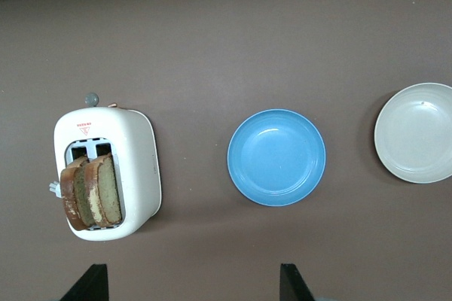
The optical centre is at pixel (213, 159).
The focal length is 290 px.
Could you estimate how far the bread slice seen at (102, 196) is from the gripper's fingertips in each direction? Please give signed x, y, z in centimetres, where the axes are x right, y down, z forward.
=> (-15.1, -0.9, 26.0)
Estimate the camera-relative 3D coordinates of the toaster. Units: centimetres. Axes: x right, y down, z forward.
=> (-19.0, -4.4, 46.5)
